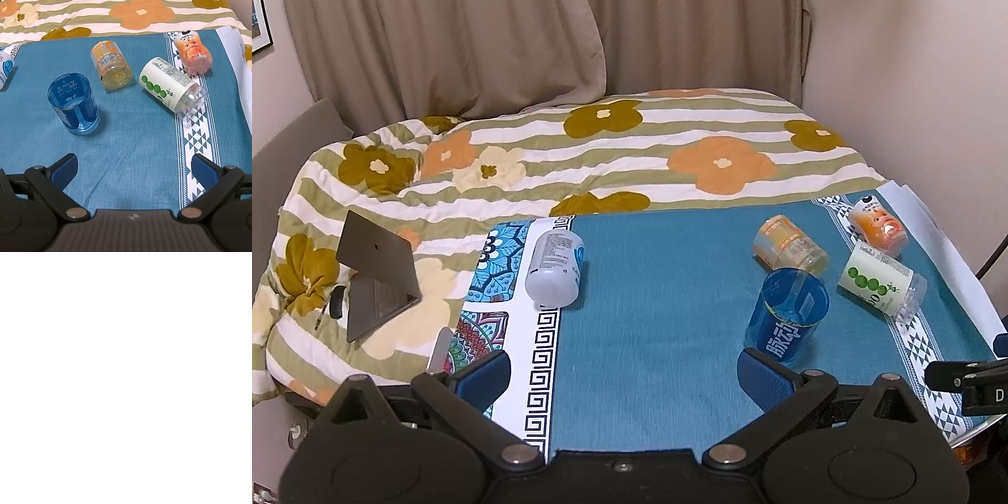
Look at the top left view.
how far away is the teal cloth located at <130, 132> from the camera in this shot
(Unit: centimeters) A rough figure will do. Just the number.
33
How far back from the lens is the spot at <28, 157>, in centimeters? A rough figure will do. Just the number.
32
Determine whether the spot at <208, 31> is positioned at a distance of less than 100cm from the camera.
Yep
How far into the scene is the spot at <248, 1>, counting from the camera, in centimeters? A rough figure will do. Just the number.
75
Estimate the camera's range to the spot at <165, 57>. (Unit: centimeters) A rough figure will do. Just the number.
40
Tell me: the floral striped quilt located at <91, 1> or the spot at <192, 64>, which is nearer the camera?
spot at <192, 64>
